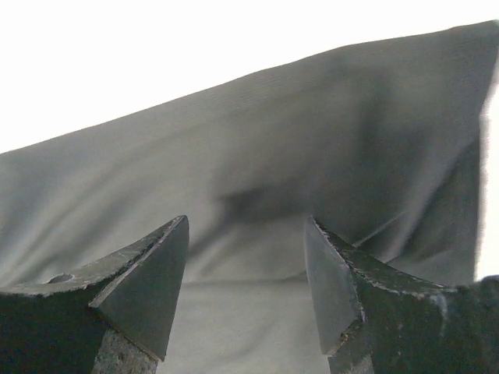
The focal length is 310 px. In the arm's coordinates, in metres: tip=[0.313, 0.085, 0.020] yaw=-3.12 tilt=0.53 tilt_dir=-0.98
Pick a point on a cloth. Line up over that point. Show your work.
Cloth: at (357, 136)
Spot straight below the gripper: (252, 211)
Error right in the picture ~ 0.047 m
Error up in the picture ~ 0.044 m
Picture right, in the arm's axes = (cos(yaw), sin(yaw)) = (cos(-3.12), sin(-3.12)) = (-1.000, -0.022)
Picture up, in the arm's axes = (-sin(yaw), cos(yaw)) = (0.022, -1.000)
Move = error right * picture right + error up * picture up = 0.047 * (-1.000, -0.022) + 0.044 * (0.022, -1.000) = (-0.046, -0.045) m
New position = tip + move = (0.313, 0.085) + (-0.046, -0.045) = (0.267, 0.040) m
Distance to move = sqrt((-0.046)**2 + (-0.045)**2) = 0.064 m
Lined up before the move (within 0.02 m)? 0.064 >= 0.02, so no
